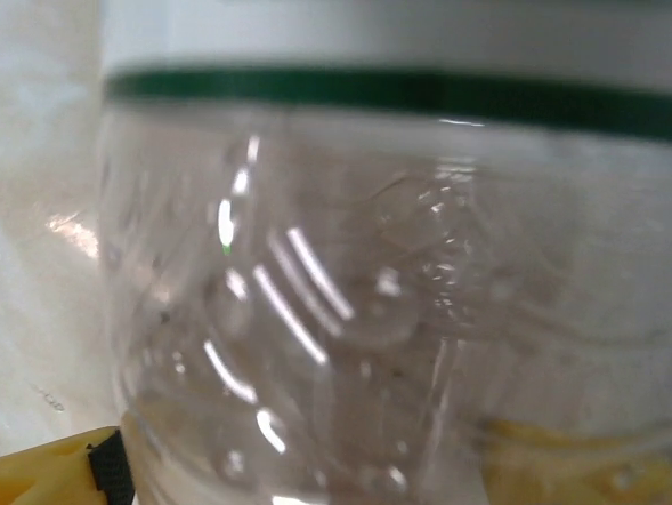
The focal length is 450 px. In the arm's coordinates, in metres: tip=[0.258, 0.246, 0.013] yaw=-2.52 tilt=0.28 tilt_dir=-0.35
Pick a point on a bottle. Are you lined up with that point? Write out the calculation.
Bottle: at (387, 229)
Where the gripper would land: (310, 448)
Gap right in the image ≈ 0.015 m
Gap up in the image ≈ 0.045 m
Image right, in the arm's axes = (cos(yaw), sin(yaw)) = (cos(-2.52), sin(-2.52)) = (-0.813, -0.582)
Image up, in the arm's axes = (-sin(yaw), cos(yaw)) = (0.582, -0.813)
Move = gap right * image right + gap up * image up = 0.015 * (-0.813, -0.582) + 0.045 * (0.582, -0.813) = (0.014, -0.045) m
Goal = tip + move = (0.258, 0.246) + (0.014, -0.045) = (0.272, 0.201) m
Length of the move = sqrt(0.014^2 + (-0.045)^2) = 0.047 m
Lined up (within 0.02 m)? 0.047 >= 0.02, so no
